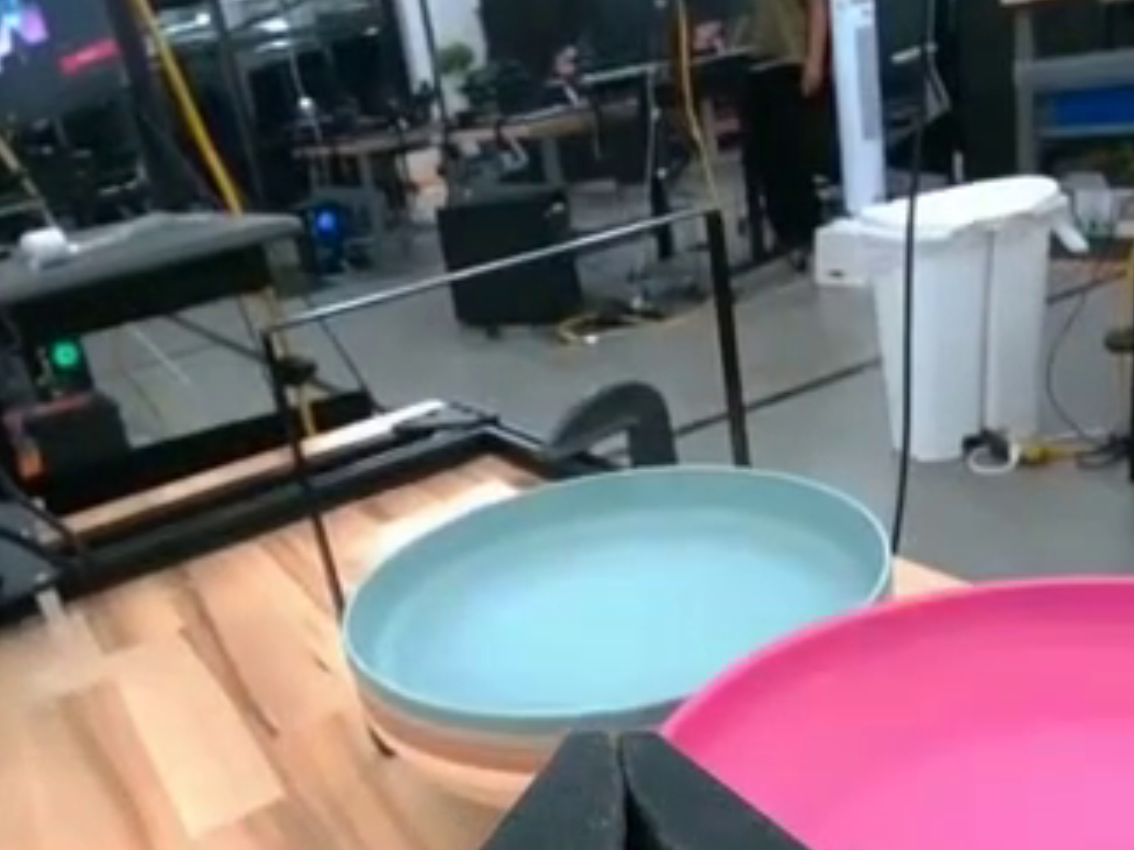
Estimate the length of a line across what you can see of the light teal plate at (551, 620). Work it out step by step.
Physical size ≈ 19.0 cm
Opposite edges: (348, 654), (886, 547)
Size in the image = sqrt((886 - 348)^2 + (654 - 547)^2) = 549 px
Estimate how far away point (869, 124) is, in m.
4.609
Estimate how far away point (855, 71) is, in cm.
452.2
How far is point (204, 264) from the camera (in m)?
1.156
